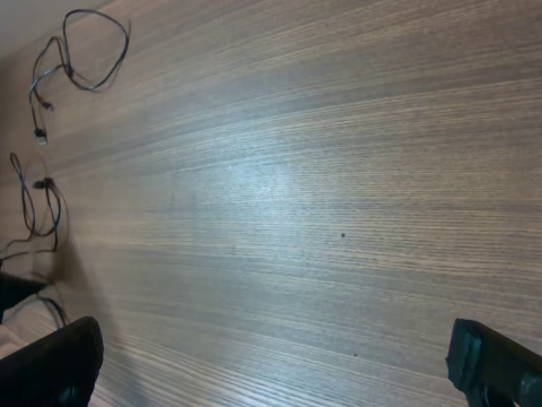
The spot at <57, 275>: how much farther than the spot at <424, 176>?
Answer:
31.2 cm
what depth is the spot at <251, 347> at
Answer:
39.0 cm
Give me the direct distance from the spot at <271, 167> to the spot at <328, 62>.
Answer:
12.0 cm
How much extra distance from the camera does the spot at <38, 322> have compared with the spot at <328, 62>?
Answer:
27.9 cm
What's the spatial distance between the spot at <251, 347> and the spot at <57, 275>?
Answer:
40.5 cm
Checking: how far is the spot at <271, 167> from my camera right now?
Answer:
39.0 cm
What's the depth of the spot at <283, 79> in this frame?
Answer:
38.8 cm
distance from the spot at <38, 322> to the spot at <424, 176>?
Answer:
66.7 cm
